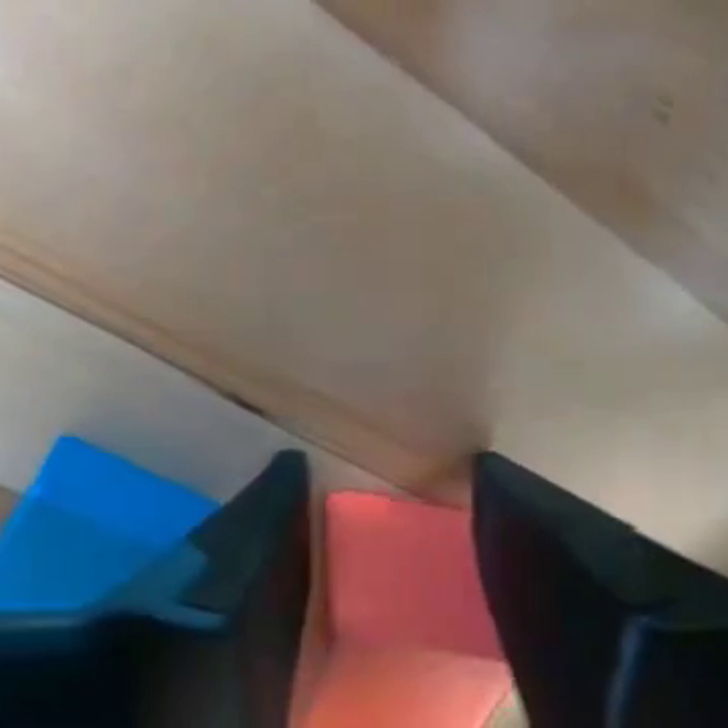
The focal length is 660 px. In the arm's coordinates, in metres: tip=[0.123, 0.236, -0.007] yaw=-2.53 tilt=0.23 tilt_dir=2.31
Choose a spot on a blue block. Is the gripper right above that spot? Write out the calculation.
Blue block: at (73, 534)
Where the gripper would land: (399, 464)
Gap right in the picture ≈ -0.052 m
Gap up in the picture ≈ -0.003 m
Picture right, in the arm's axes = (cos(yaw), sin(yaw)) = (cos(-2.53), sin(-2.53)) = (-0.819, -0.574)
Picture up, in the arm's axes = (-sin(yaw), cos(yaw)) = (0.574, -0.819)
Move = gap right × picture right + gap up × picture up = -0.052 × (-0.819, -0.574) + (-0.003) × (0.574, -0.819) = (0.041, 0.032) m
New position = tip + move = (0.123, 0.236) + (0.041, 0.032) = (0.164, 0.268) m
Distance to move = √(0.041² + 0.032²) = 0.052 m
Lined up (within 0.02 m)? 0.052 ≥ 0.02, so no
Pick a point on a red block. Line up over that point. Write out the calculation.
Red block: at (397, 577)
Where the gripper would land: (399, 464)
Gap right in the picture ≈ -0.002 m
Gap up in the picture ≈ -0.011 m
Picture right, in the arm's axes = (cos(yaw), sin(yaw)) = (cos(-2.53), sin(-2.53)) = (-0.819, -0.574)
Picture up, in the arm's axes = (-sin(yaw), cos(yaw)) = (0.574, -0.819)
Move = gap right × picture right + gap up × picture up = -0.002 × (-0.819, -0.574) + (-0.011) × (0.574, -0.819) = (-0.005, 0.010) m
New position = tip + move = (0.123, 0.236) + (-0.005, 0.010) = (0.118, 0.246) m
Distance to move = √((-0.005)² + 0.010²) = 0.011 m
Lined up to begin with (within 0.02 m)? 0.011 < 0.02, so yes
